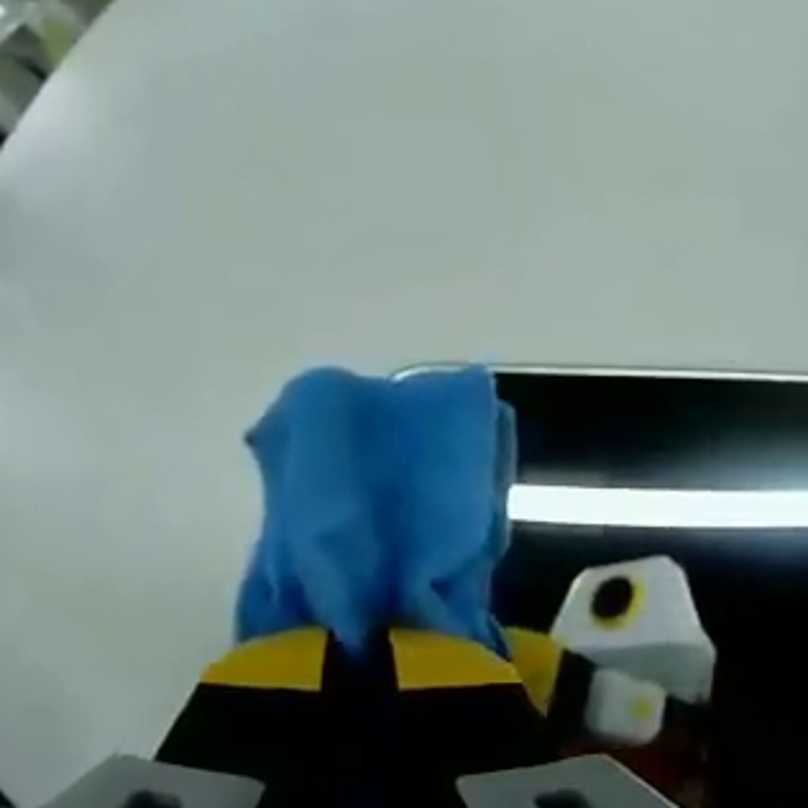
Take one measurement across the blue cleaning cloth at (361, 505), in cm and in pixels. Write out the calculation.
True size ≈ 5.5 cm
Endpoints: (265, 500), (505, 513)
Size in pixels = √((505 - 265)² + (513 - 500)²) = 240 px
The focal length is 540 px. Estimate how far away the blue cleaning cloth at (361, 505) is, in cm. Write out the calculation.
Distance from the camera = focal length · true size / size in pixels = 540 · 5.5 / 240 = 12.4 cm
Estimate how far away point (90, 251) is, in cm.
30.2
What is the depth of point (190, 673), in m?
0.161
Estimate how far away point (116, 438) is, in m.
0.221
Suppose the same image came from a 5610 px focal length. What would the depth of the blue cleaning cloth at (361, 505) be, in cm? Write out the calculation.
Distance from the camera = focal length · true size / size in pixels = 5610 · 5.5 / 240 = 128.6 cm
